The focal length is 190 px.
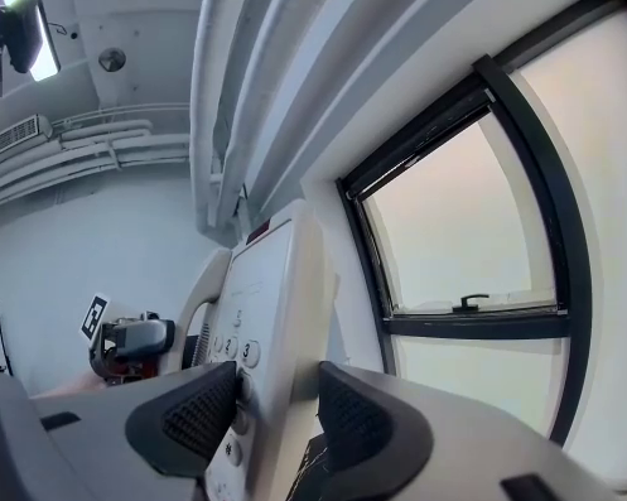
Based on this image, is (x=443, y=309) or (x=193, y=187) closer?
(x=443, y=309)

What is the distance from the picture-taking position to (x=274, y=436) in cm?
6.6

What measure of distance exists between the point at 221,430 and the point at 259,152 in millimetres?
1324

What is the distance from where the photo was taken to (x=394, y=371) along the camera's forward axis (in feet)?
3.254

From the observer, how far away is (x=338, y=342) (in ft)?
3.032

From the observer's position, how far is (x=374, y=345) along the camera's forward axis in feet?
3.276

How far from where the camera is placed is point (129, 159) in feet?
3.888

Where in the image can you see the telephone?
(259, 359)

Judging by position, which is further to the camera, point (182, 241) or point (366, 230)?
point (182, 241)

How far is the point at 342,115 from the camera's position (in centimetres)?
71.8

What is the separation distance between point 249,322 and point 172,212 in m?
2.030

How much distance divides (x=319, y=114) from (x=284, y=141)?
0.902 feet

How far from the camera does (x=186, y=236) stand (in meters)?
1.574

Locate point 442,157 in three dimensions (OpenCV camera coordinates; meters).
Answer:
(0.563, -0.406, 0.739)

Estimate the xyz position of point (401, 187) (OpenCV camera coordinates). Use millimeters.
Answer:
(449, -320, 937)

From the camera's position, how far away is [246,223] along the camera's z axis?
57.72 inches

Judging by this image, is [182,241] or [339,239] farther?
[182,241]

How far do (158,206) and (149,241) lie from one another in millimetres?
384
